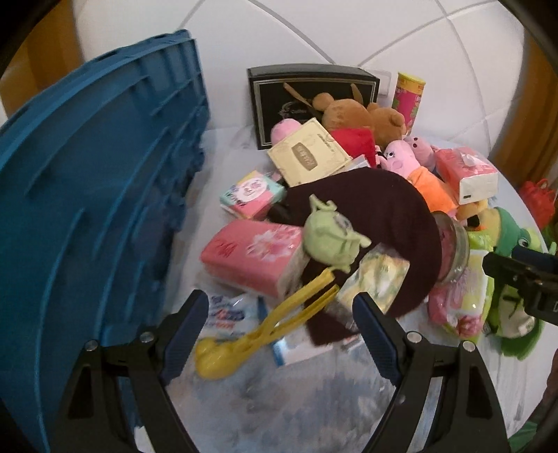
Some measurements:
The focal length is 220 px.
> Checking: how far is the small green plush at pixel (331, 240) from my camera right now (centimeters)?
20.7 cm
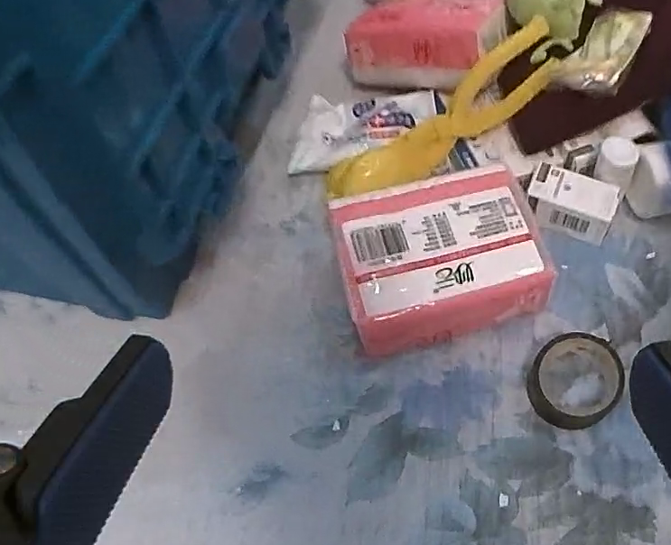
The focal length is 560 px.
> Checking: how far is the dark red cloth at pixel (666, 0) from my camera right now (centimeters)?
32.9 cm
